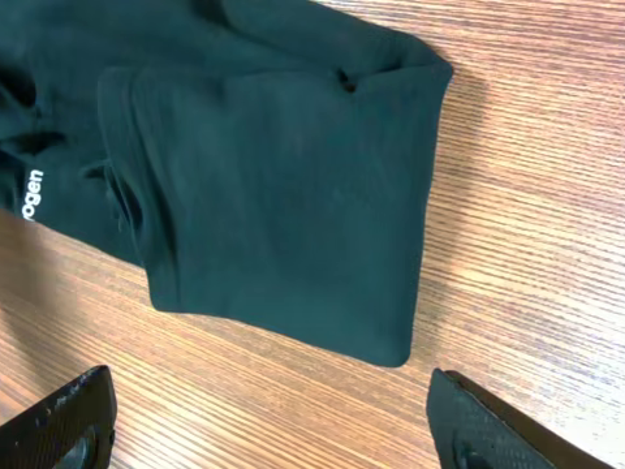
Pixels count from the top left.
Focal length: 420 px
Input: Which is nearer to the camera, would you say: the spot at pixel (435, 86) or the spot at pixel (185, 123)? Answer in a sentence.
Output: It looks like the spot at pixel (435, 86) is nearer.
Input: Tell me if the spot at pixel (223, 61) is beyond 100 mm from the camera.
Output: Yes.
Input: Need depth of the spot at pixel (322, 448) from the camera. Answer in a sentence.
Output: It's 260 mm away.
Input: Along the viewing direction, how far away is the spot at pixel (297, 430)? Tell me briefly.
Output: 264 mm from the camera.
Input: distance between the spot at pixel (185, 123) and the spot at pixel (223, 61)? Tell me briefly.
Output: About 38 mm.
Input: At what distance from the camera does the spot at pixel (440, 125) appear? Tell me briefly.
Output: 194 mm.
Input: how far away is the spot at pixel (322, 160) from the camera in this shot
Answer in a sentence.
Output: The depth is 206 mm.
